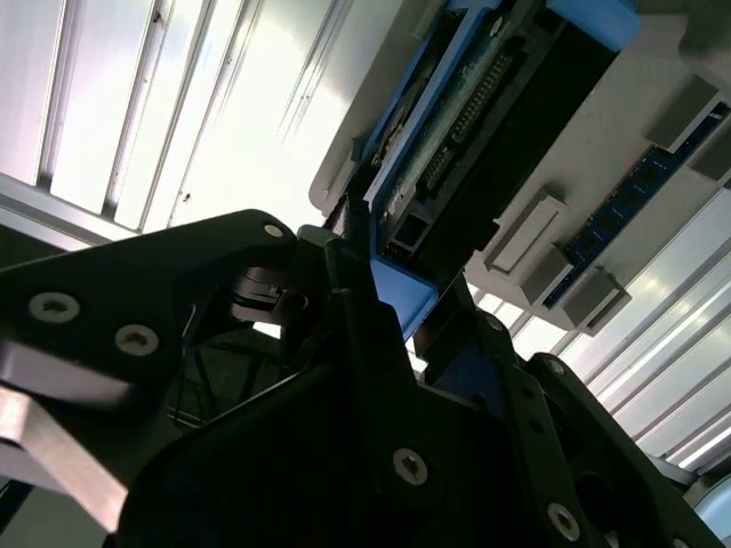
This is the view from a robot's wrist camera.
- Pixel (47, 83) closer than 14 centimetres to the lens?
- nope
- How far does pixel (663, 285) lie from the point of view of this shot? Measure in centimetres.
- It's 30.4 centimetres away.
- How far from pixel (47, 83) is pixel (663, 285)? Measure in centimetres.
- 39.8 centimetres
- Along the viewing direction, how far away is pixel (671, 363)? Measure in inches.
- I'd say 13.3 inches.
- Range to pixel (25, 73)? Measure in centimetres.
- Looks like 24.4 centimetres.
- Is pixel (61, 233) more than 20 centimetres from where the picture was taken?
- yep
